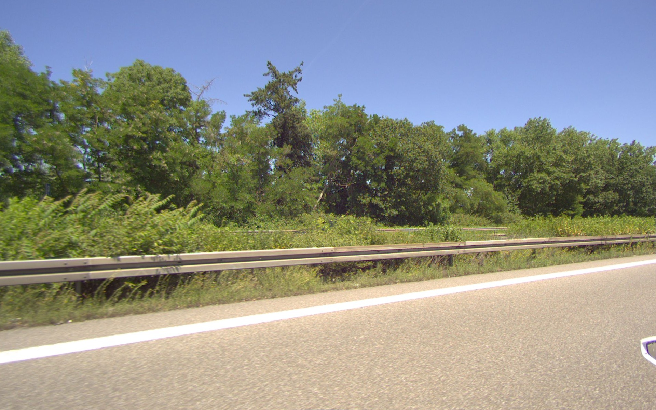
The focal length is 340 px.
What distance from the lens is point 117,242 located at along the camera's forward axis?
504cm

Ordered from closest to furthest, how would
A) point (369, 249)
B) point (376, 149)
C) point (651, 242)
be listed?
point (369, 249), point (651, 242), point (376, 149)

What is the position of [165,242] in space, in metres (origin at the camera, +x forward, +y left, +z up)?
(5.27, 2.59, -0.53)

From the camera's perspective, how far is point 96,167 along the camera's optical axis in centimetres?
3034

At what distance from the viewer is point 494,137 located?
232ft

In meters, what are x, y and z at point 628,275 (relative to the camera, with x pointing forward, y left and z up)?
(7.93, -7.02, -1.55)

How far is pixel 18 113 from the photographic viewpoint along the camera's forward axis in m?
23.0

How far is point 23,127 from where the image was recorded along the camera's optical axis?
2207 centimetres

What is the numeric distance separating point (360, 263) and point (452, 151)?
52604mm

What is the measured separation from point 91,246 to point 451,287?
20.1 ft

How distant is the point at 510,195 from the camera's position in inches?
2221

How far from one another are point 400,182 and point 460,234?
112 feet

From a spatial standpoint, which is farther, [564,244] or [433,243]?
[564,244]

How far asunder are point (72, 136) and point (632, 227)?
37.7 metres

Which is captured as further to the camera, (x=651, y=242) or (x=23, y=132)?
(x=23, y=132)

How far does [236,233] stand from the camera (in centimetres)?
686

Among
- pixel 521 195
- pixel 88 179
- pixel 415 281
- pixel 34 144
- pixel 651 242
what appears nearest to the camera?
pixel 415 281

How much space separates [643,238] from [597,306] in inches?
508

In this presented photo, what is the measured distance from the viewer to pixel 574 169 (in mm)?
58034

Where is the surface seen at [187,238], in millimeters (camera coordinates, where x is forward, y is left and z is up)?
(5782, 2468, -514)

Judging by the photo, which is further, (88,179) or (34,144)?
(88,179)

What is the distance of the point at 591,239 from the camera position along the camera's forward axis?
12419mm

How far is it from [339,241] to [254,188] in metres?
29.3
